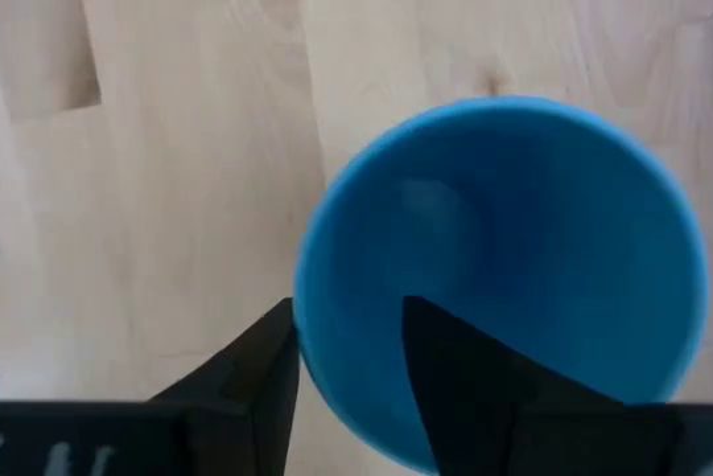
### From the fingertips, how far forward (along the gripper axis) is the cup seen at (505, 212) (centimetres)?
5.0

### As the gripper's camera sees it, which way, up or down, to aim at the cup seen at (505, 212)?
up

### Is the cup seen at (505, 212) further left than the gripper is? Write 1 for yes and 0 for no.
0

